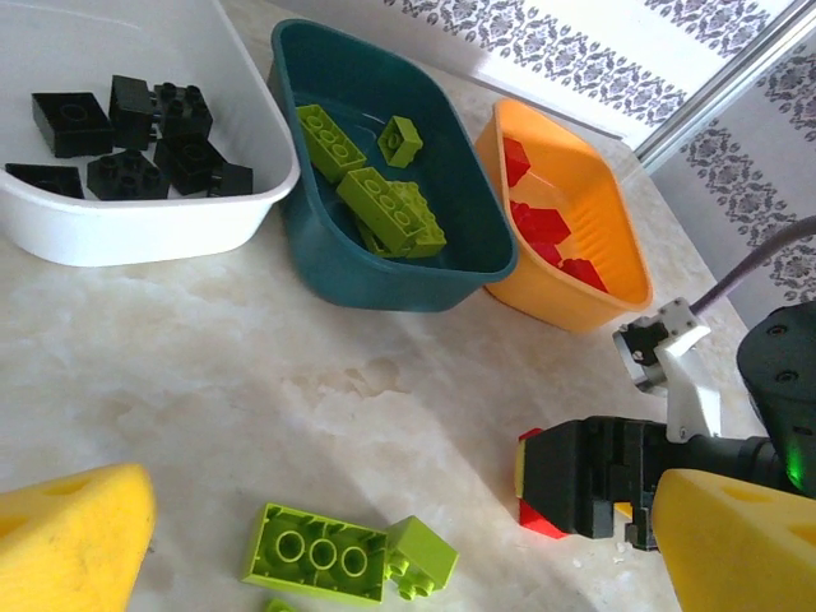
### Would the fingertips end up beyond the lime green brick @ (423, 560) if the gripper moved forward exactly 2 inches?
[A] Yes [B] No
[B]

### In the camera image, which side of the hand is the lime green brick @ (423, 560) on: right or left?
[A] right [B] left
[A]

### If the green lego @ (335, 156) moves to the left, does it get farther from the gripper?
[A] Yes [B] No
[A]

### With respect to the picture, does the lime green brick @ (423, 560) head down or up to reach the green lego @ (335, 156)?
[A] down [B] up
[B]

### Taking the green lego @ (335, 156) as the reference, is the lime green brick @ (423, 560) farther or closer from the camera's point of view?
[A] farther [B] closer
[B]

